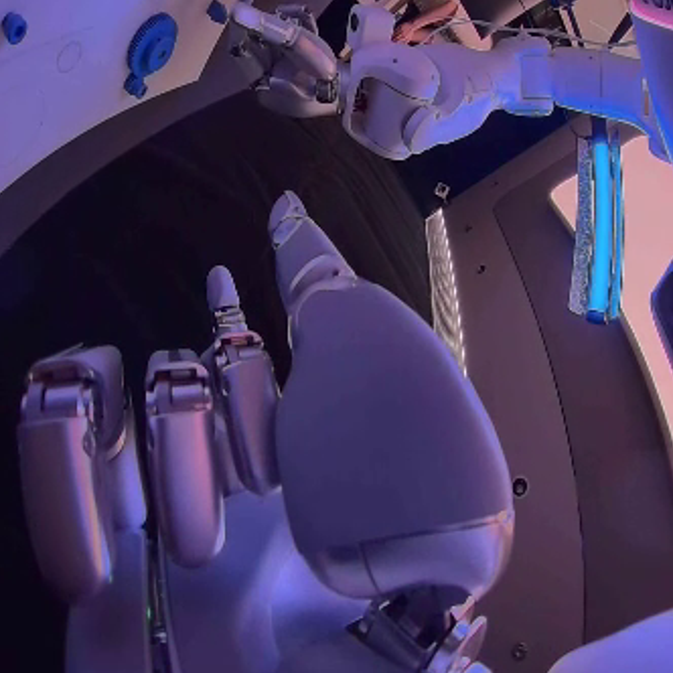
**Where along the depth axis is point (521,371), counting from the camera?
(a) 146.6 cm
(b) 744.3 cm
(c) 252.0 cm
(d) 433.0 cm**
(a) 146.6 cm

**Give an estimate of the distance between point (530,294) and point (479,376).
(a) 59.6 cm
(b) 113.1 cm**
(a) 59.6 cm

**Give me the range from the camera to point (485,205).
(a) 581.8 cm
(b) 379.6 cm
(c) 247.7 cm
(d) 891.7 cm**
(c) 247.7 cm

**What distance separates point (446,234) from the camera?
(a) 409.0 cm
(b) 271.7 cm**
(b) 271.7 cm

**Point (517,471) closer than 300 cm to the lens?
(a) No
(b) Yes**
(b) Yes

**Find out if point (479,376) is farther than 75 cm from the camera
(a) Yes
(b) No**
(a) Yes

